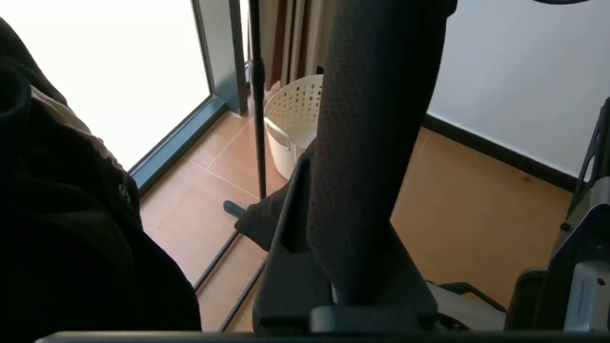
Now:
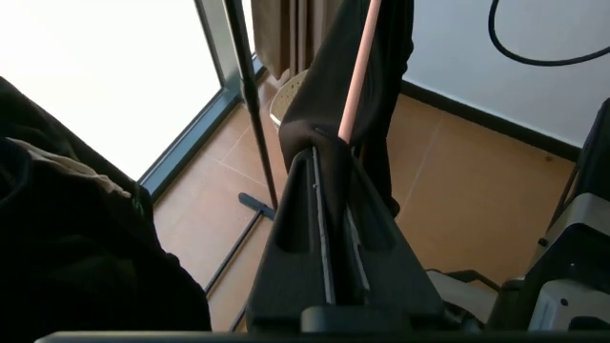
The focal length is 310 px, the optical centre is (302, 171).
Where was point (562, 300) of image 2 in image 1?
[599, 280]
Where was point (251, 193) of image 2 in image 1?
[237, 202]
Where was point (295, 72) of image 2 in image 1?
[287, 82]
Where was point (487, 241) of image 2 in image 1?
[474, 256]
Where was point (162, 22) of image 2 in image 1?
[156, 20]
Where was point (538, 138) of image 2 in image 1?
[518, 158]
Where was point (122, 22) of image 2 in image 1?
[115, 15]
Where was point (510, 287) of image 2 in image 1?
[530, 278]
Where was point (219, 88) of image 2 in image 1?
[208, 94]
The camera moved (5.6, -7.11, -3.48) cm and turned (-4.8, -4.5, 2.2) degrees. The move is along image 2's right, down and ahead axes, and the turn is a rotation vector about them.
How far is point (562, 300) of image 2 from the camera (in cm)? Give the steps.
Match in image 1: (599, 280)
Lens distortion: small
Without the rotation = (599, 280) rotated by (4.8, 4.5, -2.2) degrees = (645, 247)
Shift in x = 645 - 562 = 83 px
Pixels from centre = 645 - 302 = 343 px
Depth = (focal length * move right - pixels from centre * move ahead) / shift = (310 * 5.6 - 343 * (-3.48)) / 83 = (1736 - (-1193.64)) / 83 = 2929.64 / 83 = 35.3 cm
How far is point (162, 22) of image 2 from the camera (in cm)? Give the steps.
Match in image 1: (156, 20)
Lens distortion: small
Without the rotation = (156, 20) rotated by (4.8, 4.5, -2.2) degrees = (173, -2)
Shift in y = -2 - 22 = -24 px
Pixels from centre = -2 - 171 = -173 px
Depth = (focal length * move down - pixels from centre * move ahead) / shift = (310 * (-7.11) - (-173) * (-3.48)) / (-24) = (-2204.1 - 602.04) / (-24) = -2806.14 / (-24) = 116.9 cm
